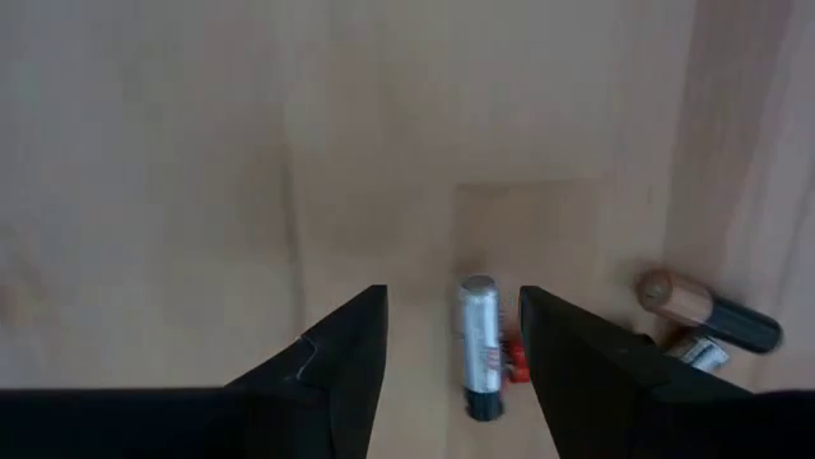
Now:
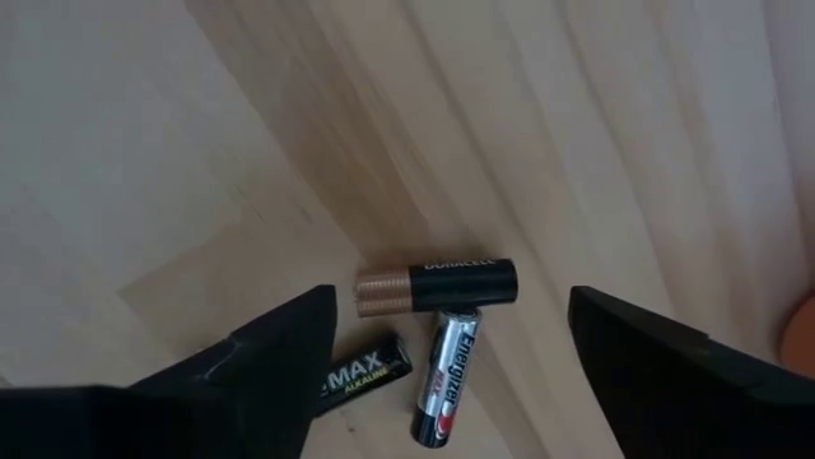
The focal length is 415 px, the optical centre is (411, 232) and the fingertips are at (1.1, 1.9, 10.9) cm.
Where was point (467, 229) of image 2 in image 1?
[747, 278]
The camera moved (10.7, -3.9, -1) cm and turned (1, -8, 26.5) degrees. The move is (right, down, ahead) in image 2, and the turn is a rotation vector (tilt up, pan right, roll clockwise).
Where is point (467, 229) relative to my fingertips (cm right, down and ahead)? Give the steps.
Match in image 1: (747, 278)
Lens distortion: small
Corrected for the turn = (747, 278) rotated by (-1, 8, -26.5) degrees = (838, 101)
Disparity in x = 838 - 467 = 371 px
Pixels from centre = 838 - 411 = 427 px
Depth = (focal length * move right - pixels from centre * move ahead) / disparity = (415 * 10.7 - 427 * (-1)) / 371 = (4440.5 - (-427)) / 371 = 4867.5 / 371 = 13.1 cm
Right of the camera = (x - centre x) * depth / focal length = (467 - 411) * 13.1 / 415 = 1.8 cm
Down from the camera = (y - centre y) * depth / focal length = (229 - 232) * 13.1 / 415 = -0.1 cm
Offset = (right, down, depth) - fingertips = (1.8, -0.1, 13.1) - (1.1, 1.9, 10.9) = (0.7, -2.0, 2.2) cm
Between the fingers? no
